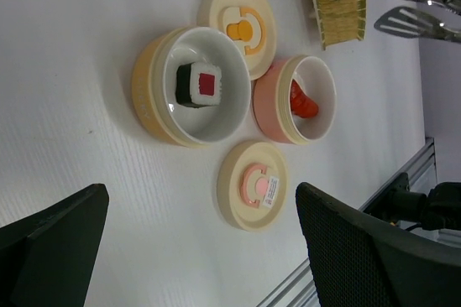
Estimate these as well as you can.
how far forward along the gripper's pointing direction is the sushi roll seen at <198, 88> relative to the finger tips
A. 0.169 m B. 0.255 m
A

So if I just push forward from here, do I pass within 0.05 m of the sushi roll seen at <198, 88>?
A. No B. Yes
A

